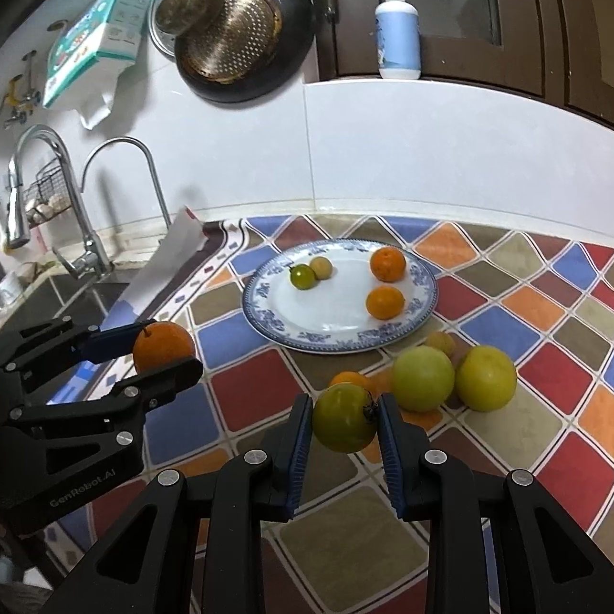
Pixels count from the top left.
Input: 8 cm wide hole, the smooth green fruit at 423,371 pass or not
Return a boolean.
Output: true
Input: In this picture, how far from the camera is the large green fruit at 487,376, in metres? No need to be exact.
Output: That's 0.19 m.
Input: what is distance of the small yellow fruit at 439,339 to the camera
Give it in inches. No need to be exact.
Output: That's 10 in.
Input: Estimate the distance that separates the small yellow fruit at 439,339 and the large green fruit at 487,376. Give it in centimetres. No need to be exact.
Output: Roughly 6 cm in a straight line.
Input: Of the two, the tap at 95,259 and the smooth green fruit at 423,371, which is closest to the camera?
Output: That's the smooth green fruit.
